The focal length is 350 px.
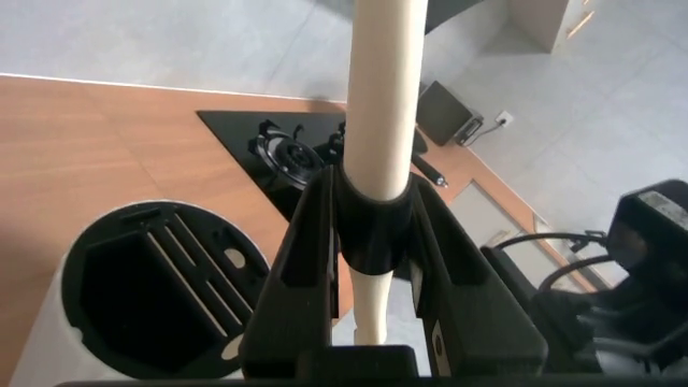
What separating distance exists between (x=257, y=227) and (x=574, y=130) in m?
1.573

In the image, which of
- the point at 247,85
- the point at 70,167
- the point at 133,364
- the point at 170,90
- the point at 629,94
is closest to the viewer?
the point at 133,364

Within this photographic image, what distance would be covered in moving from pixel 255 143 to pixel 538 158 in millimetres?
1460

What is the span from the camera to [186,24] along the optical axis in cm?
61.2

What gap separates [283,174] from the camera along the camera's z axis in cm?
70.8

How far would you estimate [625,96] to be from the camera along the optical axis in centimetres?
145.2

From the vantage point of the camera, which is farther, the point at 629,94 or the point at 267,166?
the point at 629,94

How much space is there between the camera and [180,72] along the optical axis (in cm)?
68.9

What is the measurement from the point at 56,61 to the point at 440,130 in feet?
4.658

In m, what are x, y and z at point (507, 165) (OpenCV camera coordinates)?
(0.823, -0.161, 1.736)

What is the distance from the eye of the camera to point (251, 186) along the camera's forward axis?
65.6 cm

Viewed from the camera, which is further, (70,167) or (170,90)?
(170,90)

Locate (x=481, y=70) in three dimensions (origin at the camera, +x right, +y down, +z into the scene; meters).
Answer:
(0.675, -0.619, 1.698)

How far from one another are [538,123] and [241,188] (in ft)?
4.995

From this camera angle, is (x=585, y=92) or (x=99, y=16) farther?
(x=585, y=92)

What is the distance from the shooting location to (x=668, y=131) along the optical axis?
140.7 cm

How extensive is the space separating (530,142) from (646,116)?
1.431 feet

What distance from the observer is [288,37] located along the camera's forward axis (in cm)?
79.9

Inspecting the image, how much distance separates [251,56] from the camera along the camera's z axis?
769mm

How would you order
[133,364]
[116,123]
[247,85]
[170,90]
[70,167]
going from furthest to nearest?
1. [247,85]
2. [170,90]
3. [116,123]
4. [70,167]
5. [133,364]

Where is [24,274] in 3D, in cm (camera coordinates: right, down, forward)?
(-32.8, 8.0, 35.6)

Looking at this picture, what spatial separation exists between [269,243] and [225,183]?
138 mm

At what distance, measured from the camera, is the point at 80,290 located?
0.196 meters
